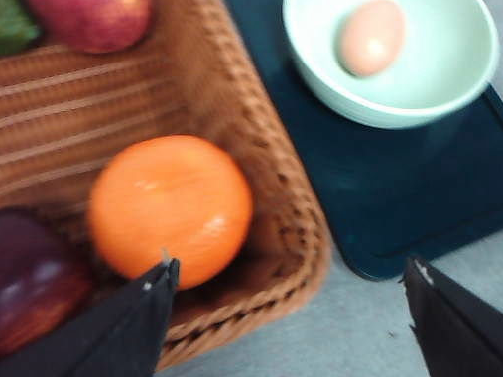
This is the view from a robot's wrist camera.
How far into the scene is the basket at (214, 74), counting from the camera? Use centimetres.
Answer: 26.4 cm
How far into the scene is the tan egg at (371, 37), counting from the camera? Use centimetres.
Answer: 31.8 cm
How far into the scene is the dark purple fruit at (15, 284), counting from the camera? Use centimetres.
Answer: 18.4 cm
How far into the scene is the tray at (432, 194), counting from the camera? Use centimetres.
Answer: 30.5 cm
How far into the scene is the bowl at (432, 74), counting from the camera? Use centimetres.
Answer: 32.5 cm
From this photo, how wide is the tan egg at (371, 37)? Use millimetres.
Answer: 61 mm
